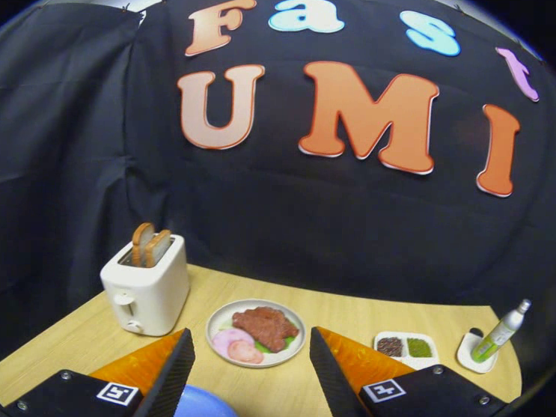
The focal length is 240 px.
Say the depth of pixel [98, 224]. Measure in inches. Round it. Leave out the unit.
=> 29
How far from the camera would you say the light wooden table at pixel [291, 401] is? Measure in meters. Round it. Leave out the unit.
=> 0.28
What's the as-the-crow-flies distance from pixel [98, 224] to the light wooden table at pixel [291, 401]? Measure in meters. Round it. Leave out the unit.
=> 0.88
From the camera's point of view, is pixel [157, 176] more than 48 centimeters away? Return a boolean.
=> True
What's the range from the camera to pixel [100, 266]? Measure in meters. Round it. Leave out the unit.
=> 0.75
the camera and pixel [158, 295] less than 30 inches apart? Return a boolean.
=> True
